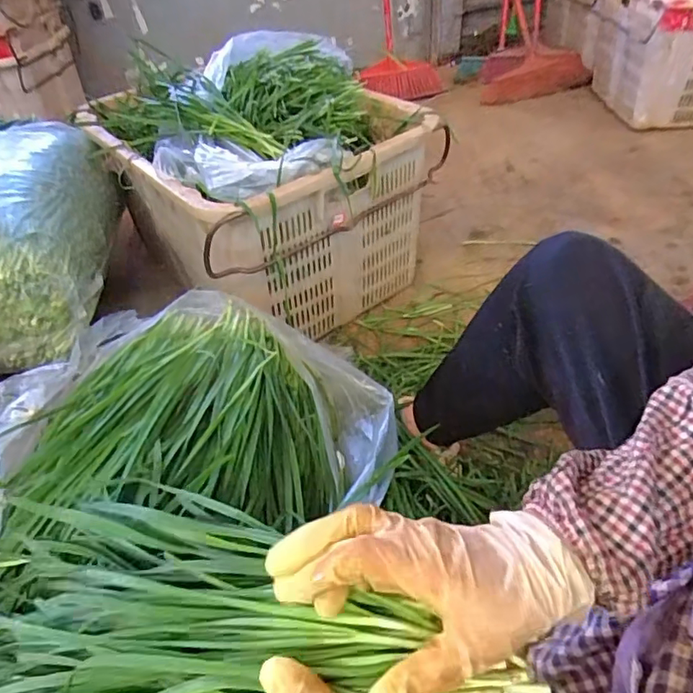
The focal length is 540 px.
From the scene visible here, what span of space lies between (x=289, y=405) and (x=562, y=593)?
40.1 centimetres

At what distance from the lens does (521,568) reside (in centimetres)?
29.2

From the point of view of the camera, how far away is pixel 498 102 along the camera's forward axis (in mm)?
1780

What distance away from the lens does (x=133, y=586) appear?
36.1 cm

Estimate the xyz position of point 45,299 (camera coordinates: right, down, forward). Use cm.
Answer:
(-42.5, -6.7, 73.7)

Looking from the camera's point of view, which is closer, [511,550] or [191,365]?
[511,550]

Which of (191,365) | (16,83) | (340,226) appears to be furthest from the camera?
(16,83)

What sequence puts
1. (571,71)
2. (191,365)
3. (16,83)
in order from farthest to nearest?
(571,71) > (16,83) > (191,365)

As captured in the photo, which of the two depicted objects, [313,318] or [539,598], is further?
[313,318]

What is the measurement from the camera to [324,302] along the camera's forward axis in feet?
3.219

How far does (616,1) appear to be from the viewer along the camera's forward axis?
4.796 feet

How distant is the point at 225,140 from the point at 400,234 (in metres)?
0.372

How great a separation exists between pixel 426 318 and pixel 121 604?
824 mm

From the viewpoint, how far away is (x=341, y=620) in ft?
1.025

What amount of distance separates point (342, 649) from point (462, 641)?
7.0cm

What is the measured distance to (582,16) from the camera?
69.65 inches

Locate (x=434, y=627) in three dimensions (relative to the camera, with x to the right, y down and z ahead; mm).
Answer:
(47, 152, 304)

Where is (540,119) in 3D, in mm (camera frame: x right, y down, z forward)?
(621, -732, 1708)

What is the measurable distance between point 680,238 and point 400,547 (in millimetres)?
1255

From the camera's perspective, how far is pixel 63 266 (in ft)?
2.409

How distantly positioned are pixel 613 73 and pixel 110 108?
146.5cm

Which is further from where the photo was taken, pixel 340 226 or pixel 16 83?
pixel 16 83

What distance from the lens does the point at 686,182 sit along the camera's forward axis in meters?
1.436
